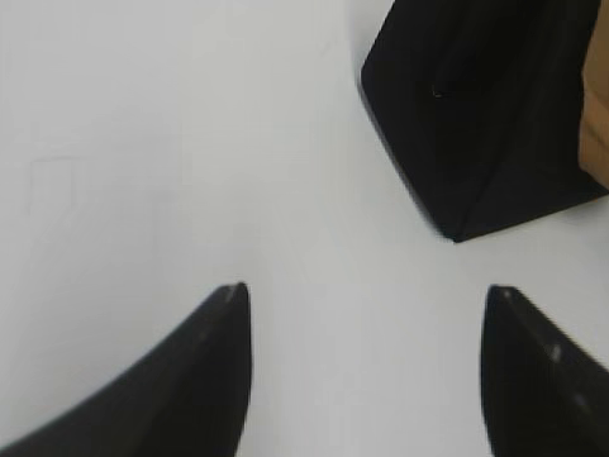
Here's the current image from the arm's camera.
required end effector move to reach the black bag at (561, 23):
Right: 3.9 in, then up: 1.1 in, then forward: 8.6 in.
